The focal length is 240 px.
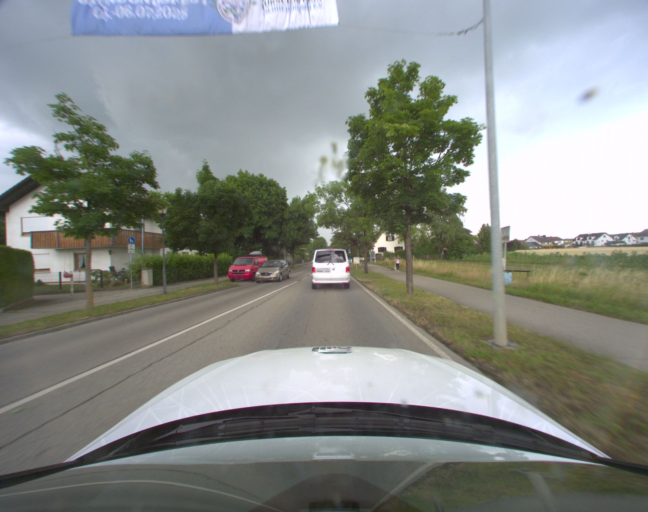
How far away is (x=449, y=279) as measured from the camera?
14.7 metres

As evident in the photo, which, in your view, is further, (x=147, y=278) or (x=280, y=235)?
(x=280, y=235)

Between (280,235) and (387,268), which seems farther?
(280,235)

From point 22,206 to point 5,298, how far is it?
54.9ft

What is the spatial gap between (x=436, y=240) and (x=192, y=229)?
48.0 metres

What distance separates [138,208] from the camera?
870 centimetres

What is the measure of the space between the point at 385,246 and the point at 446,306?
53.4 m

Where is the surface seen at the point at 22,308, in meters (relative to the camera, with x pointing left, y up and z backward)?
(11.49, -2.02, -9.11)

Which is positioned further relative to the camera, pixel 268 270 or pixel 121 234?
pixel 268 270

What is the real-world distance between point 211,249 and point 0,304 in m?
7.26

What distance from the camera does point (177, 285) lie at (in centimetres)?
1632

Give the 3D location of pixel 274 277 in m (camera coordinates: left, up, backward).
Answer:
(3.79, -1.62, -17.12)

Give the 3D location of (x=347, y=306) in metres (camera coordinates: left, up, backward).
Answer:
(-0.61, -1.61, -7.62)

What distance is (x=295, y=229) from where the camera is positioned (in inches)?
1287

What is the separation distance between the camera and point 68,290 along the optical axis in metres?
15.0

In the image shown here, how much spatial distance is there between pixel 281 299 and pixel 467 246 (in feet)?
161

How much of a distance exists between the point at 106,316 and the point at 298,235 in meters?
26.1

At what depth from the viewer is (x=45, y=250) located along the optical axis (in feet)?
55.7

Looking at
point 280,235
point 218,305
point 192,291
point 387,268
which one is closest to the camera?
point 218,305

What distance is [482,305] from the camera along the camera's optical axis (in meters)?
7.39

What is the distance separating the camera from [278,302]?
8.57 meters

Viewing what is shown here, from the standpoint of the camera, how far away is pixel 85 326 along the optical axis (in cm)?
668

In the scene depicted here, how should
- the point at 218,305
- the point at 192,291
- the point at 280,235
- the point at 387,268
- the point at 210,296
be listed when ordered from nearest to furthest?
the point at 218,305 < the point at 210,296 < the point at 192,291 < the point at 387,268 < the point at 280,235
